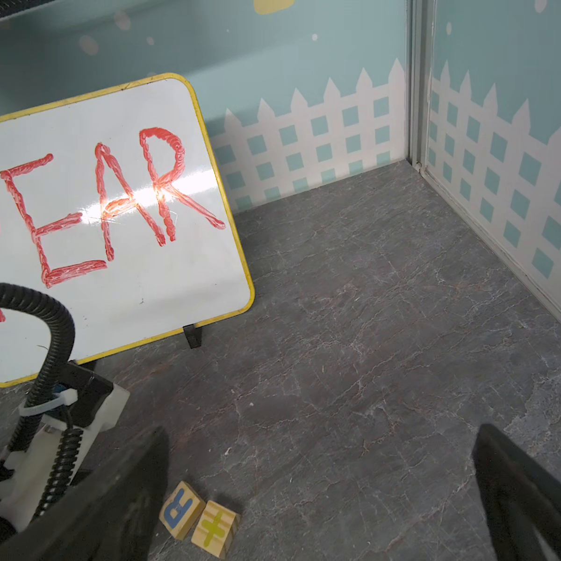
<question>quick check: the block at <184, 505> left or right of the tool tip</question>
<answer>left</answer>
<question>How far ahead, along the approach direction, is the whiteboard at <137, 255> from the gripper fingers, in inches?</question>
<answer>11.7 inches</answer>
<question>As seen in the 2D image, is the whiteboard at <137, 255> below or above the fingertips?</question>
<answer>above</answer>
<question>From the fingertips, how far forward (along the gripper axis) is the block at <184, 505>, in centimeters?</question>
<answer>10.4 centimeters</answer>
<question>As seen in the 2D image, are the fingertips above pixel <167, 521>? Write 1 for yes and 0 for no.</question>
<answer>1</answer>
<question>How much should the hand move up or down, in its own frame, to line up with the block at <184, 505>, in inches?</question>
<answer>8.6 inches down</answer>
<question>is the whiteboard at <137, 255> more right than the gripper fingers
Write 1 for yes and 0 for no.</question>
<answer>0</answer>
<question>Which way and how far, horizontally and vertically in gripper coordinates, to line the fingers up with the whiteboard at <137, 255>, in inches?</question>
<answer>9.2 inches left, 2.8 inches down</answer>
